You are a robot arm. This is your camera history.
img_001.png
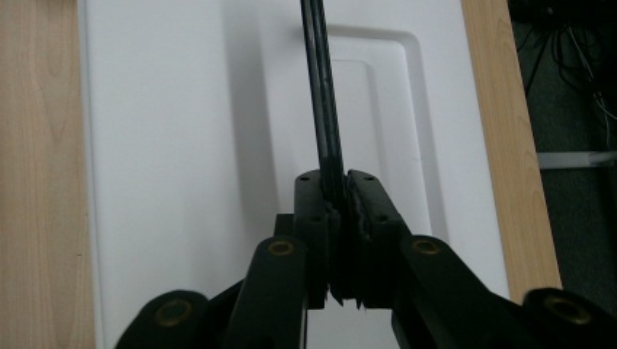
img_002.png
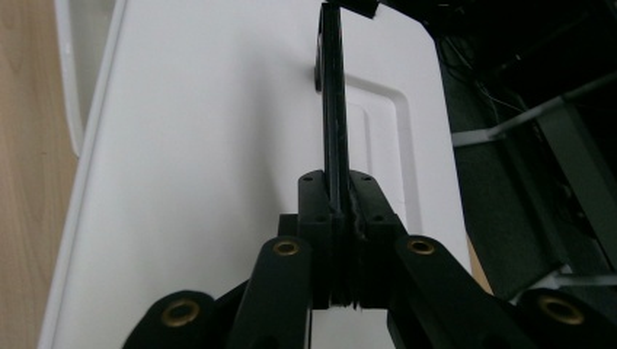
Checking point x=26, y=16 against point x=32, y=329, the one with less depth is point x=32, y=329.
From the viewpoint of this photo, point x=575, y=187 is 133.2 centimeters away.
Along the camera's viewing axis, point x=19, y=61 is 29.4 centimeters out.
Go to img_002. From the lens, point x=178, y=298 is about 5.9 centimeters away.
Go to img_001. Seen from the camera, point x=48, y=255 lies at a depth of 21.6 centimeters.
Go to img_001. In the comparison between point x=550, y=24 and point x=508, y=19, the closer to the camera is point x=508, y=19.
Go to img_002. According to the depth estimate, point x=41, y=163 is 27.6 centimeters from the camera.
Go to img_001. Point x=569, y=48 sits 139.0 centimeters from the camera.
